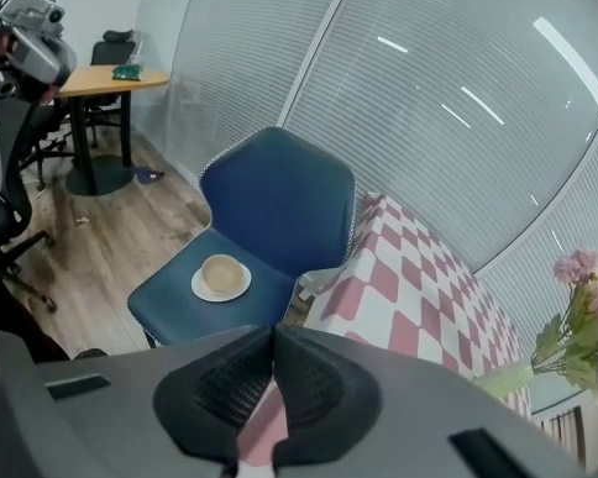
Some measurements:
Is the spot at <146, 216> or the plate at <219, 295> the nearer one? In the depth comparison of the spot at <146, 216> and the plate at <219, 295>, the closer one is the plate at <219, 295>.
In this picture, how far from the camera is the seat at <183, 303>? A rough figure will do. Looking through the camera, the seat at <183, 303> is about 430 millimeters away.
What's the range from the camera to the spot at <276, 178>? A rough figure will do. Along the camera's viewing axis, the spot at <276, 178> is 493 millimeters out.
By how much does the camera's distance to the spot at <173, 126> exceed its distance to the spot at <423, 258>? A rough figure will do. Along the optical axis, the spot at <173, 126> is offset behind the spot at <423, 258> by 681 millimeters.
